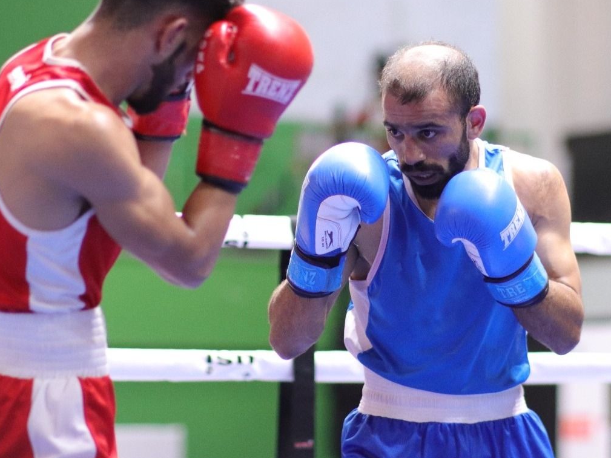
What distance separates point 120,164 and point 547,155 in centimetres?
1467

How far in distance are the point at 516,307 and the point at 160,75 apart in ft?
3.09

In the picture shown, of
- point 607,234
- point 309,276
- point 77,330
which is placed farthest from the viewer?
point 607,234

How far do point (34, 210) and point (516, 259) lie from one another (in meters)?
1.04

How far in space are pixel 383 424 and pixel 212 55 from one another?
3.77 ft

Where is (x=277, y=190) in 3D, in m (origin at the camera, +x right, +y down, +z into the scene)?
(-0.19, -0.26, 14.82)

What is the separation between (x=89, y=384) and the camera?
10.5 ft

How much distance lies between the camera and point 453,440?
405 cm

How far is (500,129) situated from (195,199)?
14.0 meters

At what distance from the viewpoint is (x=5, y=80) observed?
3.23 meters

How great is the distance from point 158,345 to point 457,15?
18.6ft

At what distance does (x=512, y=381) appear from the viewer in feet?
13.5

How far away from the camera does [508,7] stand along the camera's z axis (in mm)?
18118

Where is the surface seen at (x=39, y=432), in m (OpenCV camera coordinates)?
(-0.37, 0.28, 3.10)

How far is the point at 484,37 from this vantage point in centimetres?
1854

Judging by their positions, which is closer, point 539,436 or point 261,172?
point 539,436

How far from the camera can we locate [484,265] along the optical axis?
3.86 metres

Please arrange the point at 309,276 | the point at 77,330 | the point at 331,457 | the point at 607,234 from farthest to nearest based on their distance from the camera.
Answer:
the point at 331,457, the point at 607,234, the point at 309,276, the point at 77,330

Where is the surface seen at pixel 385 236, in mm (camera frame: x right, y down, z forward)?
(147, 13, 4109)

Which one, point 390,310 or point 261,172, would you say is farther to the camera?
point 261,172

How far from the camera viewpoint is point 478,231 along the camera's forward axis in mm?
3747

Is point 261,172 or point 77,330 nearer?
point 77,330

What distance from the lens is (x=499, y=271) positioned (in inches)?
150
